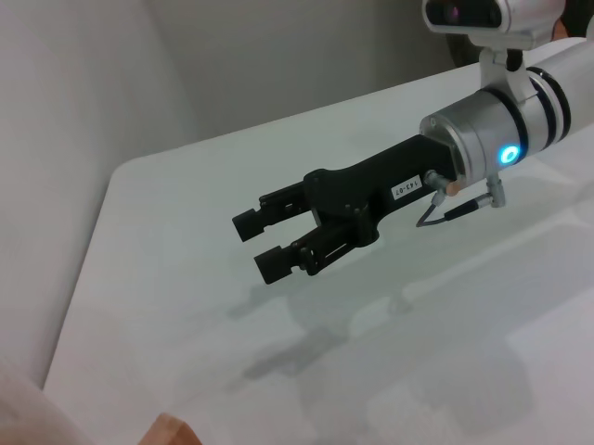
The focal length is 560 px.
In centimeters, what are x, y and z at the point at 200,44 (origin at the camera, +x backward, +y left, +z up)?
(-85.6, 13.4, 27.3)

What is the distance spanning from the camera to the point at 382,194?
34.7cm

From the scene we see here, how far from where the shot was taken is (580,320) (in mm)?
359

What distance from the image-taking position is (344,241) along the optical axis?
34.0 cm

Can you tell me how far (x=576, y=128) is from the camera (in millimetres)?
351

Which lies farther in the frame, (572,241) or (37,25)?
(37,25)

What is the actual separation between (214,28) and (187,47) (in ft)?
0.16

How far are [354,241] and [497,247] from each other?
0.452 ft

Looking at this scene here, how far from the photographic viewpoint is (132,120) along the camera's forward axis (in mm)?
734

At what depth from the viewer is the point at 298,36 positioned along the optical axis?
891 millimetres

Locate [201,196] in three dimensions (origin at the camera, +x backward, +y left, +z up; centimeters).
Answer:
(-57.4, 9.0, 2.9)

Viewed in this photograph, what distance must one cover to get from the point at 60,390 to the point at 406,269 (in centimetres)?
28.0

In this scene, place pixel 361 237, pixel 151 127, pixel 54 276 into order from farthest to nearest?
pixel 151 127
pixel 54 276
pixel 361 237

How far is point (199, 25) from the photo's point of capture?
2.751ft

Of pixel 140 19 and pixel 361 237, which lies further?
pixel 140 19

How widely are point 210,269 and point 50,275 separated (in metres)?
0.14

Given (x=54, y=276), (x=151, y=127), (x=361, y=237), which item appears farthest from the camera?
(x=151, y=127)

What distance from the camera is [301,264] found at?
1.091 ft

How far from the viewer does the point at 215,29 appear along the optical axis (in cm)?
84.8

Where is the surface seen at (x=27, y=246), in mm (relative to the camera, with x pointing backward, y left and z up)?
(-468, 216, -18)

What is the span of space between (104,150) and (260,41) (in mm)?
351

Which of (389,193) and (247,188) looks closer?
(389,193)

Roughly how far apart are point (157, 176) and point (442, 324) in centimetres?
36.7
